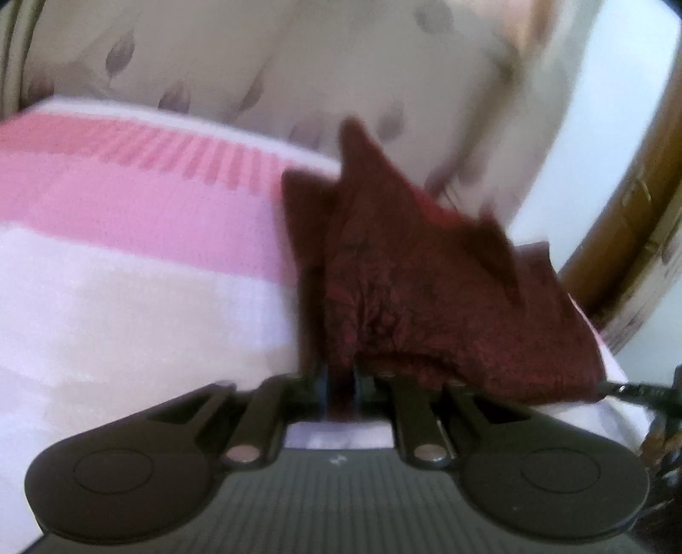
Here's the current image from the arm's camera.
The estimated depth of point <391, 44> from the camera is 0.40 meters.
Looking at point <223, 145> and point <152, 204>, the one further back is point <223, 145>.
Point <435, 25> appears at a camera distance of 0.38 meters.
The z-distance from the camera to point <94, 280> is 0.15 meters.
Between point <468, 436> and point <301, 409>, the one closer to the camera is point <468, 436>.
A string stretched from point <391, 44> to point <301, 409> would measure 0.54 meters.
